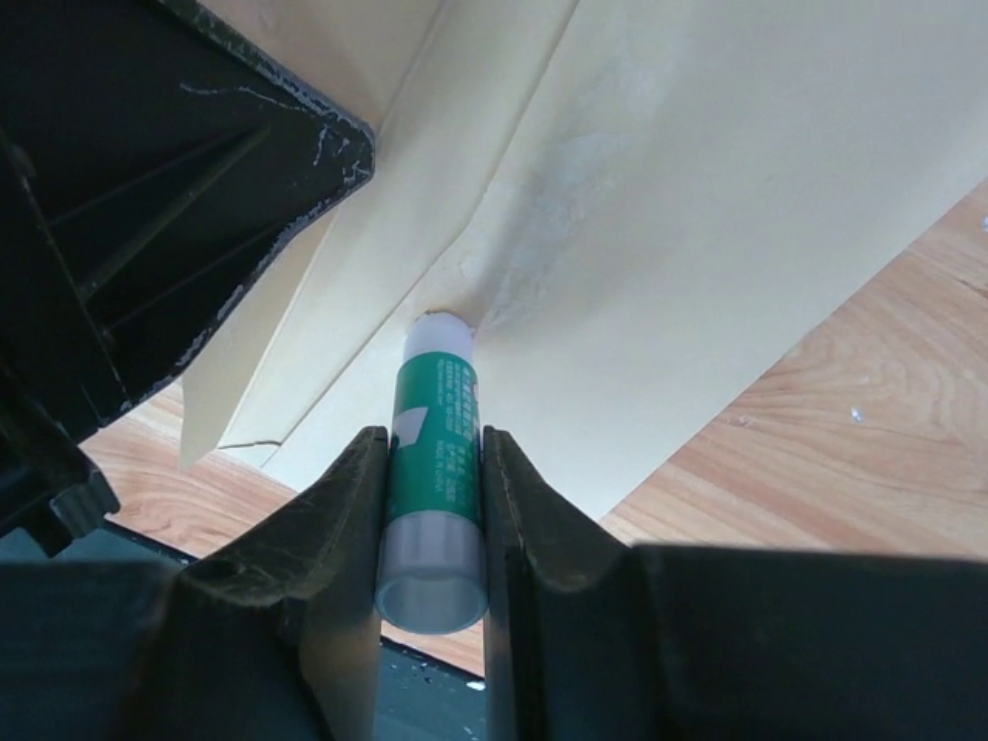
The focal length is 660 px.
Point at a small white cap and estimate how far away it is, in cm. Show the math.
Location: (431, 601)
Opposite edges: (430, 511), (430, 633)
Size in pixels = 633 - 511 = 122 px
Physical size: about 2.0 cm
Depth = focal length * physical size / size in pixels = 660 * 2.0 / 122 = 10.8 cm
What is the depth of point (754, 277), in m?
0.153
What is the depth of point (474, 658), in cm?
24.8
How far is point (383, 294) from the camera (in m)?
0.171
